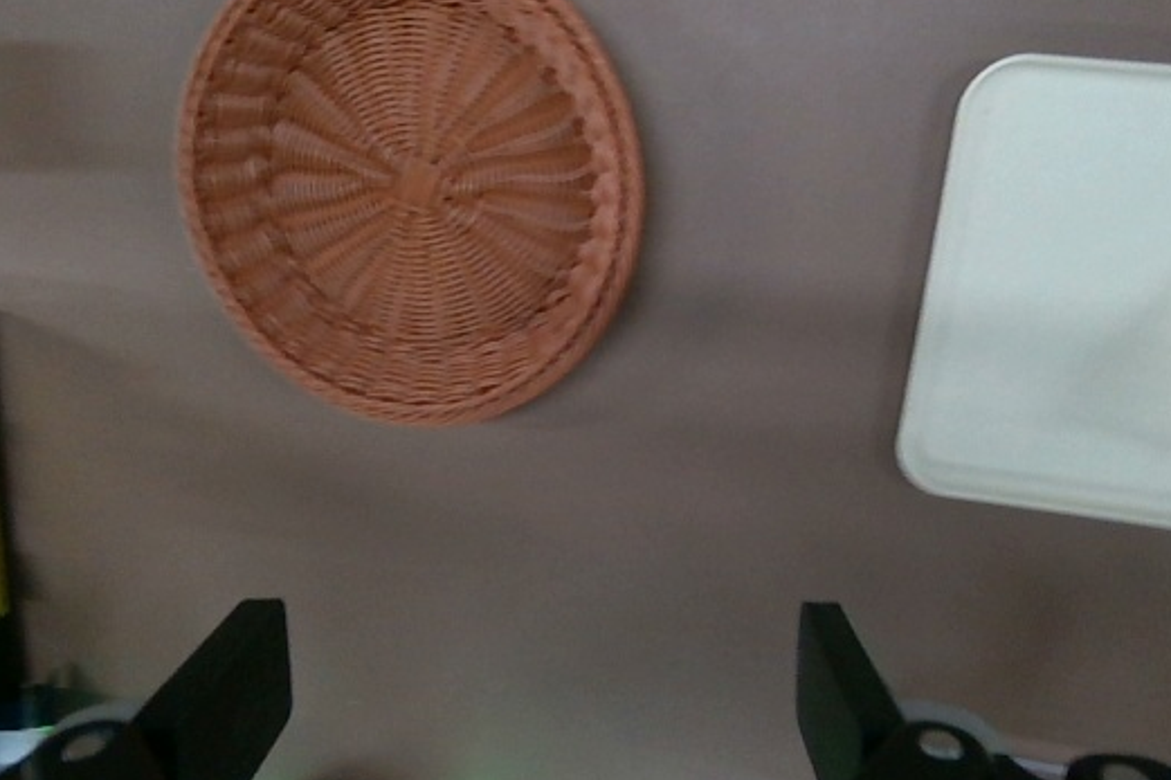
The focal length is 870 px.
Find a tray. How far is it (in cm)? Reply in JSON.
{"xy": [1061, 302], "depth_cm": 51.4}
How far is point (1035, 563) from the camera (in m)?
0.56
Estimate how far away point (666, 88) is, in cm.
52.7
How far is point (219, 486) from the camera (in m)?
0.66
